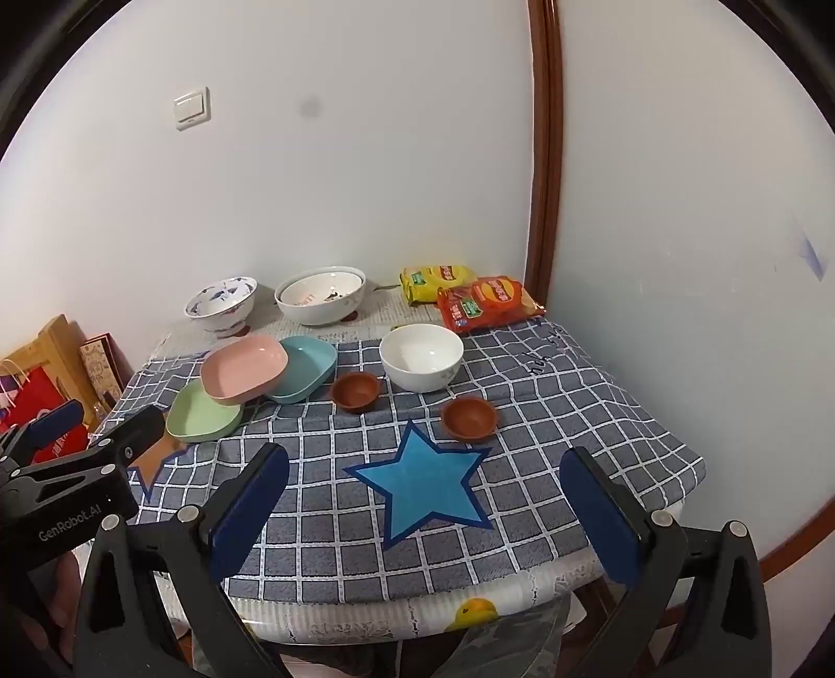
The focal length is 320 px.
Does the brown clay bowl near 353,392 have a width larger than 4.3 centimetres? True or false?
True.
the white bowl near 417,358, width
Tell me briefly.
Around 11.8 centimetres, I'd say.
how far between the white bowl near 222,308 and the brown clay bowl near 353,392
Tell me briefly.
About 46.4 centimetres, straight-line.
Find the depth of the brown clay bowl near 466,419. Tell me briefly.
Estimated at 41.5 centimetres.
